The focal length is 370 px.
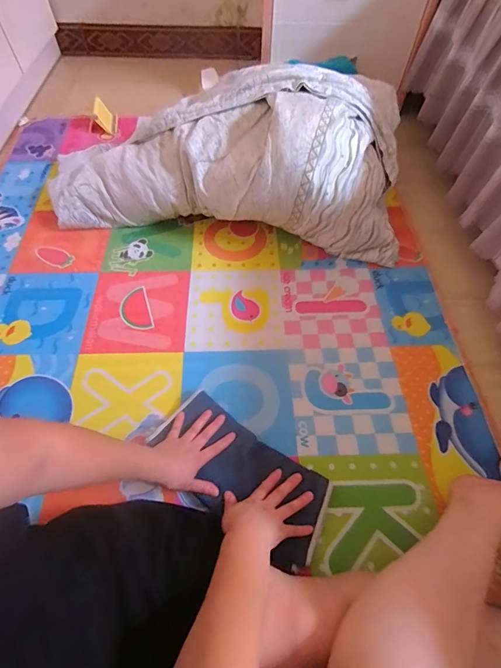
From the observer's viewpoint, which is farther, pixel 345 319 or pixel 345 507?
pixel 345 319

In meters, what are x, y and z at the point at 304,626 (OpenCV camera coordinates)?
(0.062, 0.334, 0.420)

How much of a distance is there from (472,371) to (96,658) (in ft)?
2.605

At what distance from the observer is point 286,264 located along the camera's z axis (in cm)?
89.1

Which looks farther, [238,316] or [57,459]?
[238,316]

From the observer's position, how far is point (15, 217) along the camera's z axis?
3.155 ft

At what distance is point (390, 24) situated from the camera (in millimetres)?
1068

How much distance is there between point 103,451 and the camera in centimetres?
44.1

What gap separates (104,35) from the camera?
142.8 centimetres

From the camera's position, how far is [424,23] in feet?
3.413

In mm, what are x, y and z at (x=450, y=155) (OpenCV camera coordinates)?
(525, -468, 966)

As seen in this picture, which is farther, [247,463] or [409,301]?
[409,301]

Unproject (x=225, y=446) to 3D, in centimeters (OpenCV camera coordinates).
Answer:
(-4.4, 20.0, 65.3)

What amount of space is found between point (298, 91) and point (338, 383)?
2.049ft

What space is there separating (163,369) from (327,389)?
32.7 centimetres

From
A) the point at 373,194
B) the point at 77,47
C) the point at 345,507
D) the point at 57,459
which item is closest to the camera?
the point at 57,459

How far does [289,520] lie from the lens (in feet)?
1.877

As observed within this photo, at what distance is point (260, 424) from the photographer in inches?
26.86

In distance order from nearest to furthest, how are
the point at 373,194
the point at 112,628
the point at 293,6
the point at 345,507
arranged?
1. the point at 112,628
2. the point at 345,507
3. the point at 373,194
4. the point at 293,6

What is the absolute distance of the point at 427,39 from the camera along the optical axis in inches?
41.42

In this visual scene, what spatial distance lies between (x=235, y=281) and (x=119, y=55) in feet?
4.266

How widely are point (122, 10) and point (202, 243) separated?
1.120 meters

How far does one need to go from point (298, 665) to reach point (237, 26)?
1.807 m
